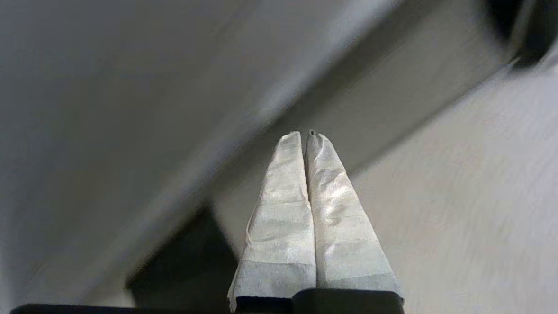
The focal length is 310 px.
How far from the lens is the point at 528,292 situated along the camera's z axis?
0.892 ft

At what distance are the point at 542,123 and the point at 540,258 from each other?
0.117 meters

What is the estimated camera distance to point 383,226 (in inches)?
13.31

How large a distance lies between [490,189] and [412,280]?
4.73 inches

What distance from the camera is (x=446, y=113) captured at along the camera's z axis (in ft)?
0.996

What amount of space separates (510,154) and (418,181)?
0.082m

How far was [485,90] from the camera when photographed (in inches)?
11.29

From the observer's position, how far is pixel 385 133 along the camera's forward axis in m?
0.329

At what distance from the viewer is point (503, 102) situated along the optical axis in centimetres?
28.0

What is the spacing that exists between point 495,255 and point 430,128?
0.434ft

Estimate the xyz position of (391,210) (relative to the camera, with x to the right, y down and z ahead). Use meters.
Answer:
(0.122, 0.058, 0.333)

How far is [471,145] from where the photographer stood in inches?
11.58

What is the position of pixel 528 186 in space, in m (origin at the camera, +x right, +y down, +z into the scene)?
(0.220, 0.026, 0.271)

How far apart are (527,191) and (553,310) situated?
103 mm

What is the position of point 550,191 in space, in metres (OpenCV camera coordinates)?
(0.233, 0.029, 0.264)

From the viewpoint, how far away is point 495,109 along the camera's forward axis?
0.283 meters

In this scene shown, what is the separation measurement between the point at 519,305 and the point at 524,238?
0.201ft

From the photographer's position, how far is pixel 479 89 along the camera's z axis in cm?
28.9
